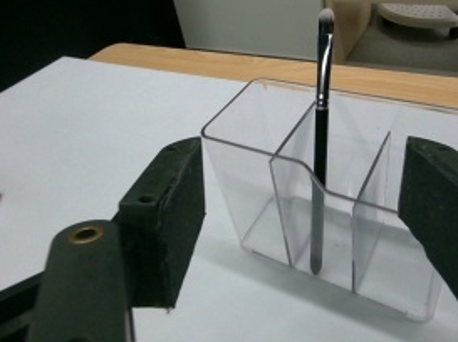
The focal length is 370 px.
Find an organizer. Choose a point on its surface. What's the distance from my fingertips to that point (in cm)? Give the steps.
Where the fingertips would meet: at (299, 162), depth ≈ 11.2 cm
Organizer: at (257, 136), depth ≈ 23.2 cm
Ahead = object depth − fingertip depth = 23.2 − 11.2 = 12.0 cm
Right of the fingertips ≈ -1.7 cm
Down from the fingertips ≈ -0.9 cm
Total distance = √(ahead² + right² + down²) = √(12.0² + (-1.7)² + (-0.9)²) = 12.2 cm
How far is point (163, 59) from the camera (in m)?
0.559
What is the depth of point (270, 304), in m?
0.218
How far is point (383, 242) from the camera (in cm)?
16.7
